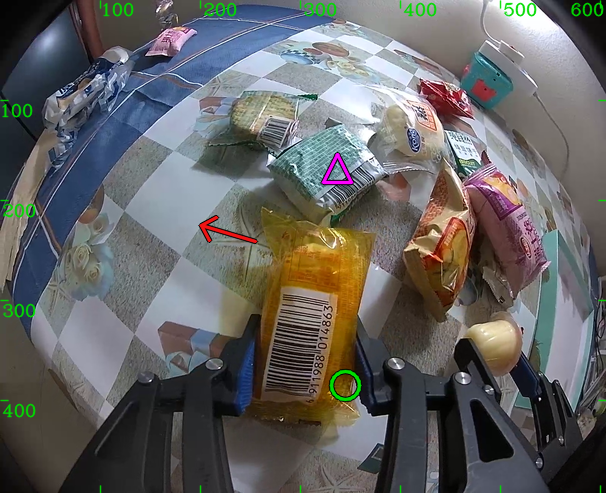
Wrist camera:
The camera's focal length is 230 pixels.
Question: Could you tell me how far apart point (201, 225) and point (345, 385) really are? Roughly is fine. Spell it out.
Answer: Five inches.

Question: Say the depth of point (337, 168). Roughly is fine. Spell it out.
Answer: Five inches.

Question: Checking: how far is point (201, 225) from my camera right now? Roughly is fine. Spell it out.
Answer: Five inches.

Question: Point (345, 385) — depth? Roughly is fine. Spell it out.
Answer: Four inches.

